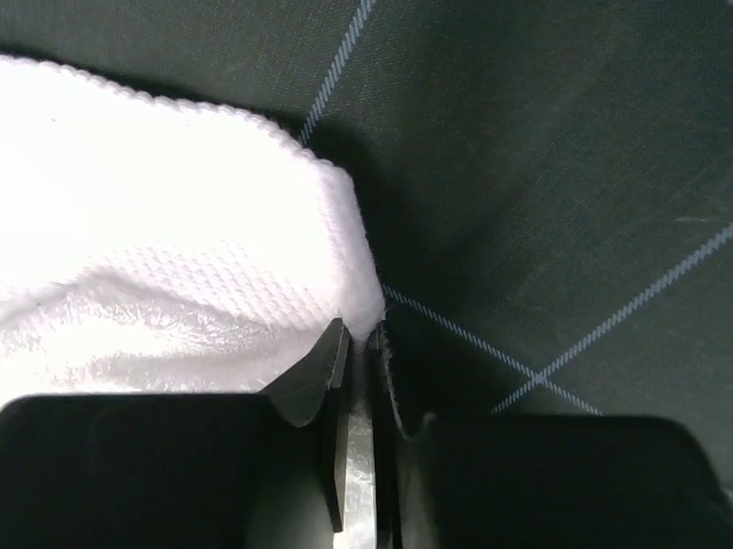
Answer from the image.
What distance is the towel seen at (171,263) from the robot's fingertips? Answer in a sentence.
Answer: The towel seen at (171,263) is located 0.069m from the end effector's fingertips.
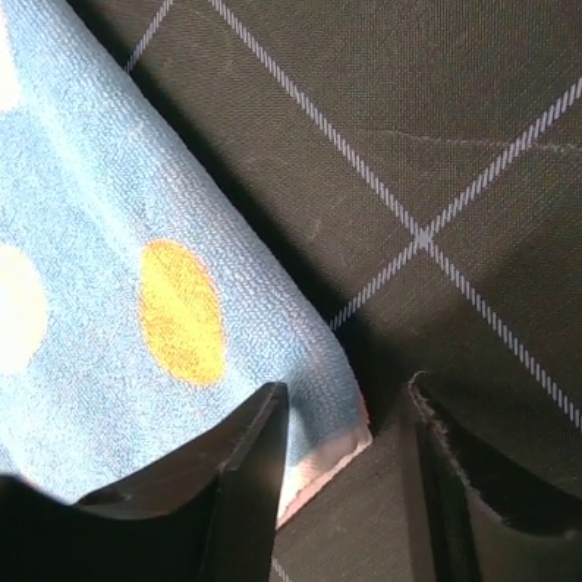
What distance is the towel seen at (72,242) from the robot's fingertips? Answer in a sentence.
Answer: The towel seen at (72,242) is located 0.114m from the end effector's fingertips.
